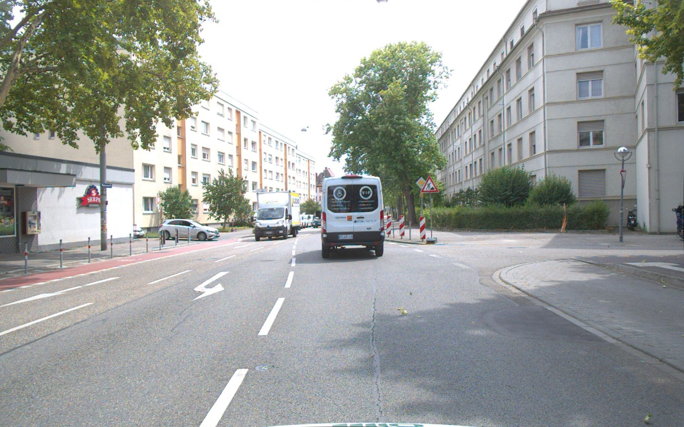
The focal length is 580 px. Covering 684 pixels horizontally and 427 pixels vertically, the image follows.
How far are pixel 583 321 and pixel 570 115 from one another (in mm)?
31824

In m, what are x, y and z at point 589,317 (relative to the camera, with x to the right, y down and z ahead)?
(3.42, 1.45, 8.12)

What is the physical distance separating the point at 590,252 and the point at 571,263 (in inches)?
130

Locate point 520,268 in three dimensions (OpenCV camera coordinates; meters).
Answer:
(4.18, 1.36, 13.94)

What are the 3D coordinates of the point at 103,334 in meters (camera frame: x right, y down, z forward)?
(-3.09, 1.50, 7.28)

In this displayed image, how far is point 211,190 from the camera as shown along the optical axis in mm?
59883

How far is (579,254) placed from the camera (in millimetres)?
17048

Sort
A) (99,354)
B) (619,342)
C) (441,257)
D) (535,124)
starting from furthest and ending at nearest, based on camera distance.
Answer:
(535,124) → (441,257) → (619,342) → (99,354)

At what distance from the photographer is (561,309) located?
29.0ft

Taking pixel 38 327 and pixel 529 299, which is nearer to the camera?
pixel 38 327

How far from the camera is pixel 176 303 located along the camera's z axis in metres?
9.64

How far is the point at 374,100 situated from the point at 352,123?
153 inches

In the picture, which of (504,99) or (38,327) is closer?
(38,327)

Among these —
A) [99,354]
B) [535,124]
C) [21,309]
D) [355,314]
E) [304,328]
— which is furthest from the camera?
[535,124]

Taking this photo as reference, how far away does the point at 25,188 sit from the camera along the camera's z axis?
2690 centimetres

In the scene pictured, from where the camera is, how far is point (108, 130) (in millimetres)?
26411

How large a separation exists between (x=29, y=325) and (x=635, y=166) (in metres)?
36.0

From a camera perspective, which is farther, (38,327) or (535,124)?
(535,124)

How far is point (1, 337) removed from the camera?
23.7 ft

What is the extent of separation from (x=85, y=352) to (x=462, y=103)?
7577 cm

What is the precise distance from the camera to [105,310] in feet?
30.1

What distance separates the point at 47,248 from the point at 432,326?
2597 cm

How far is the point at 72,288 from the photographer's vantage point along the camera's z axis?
1267 cm
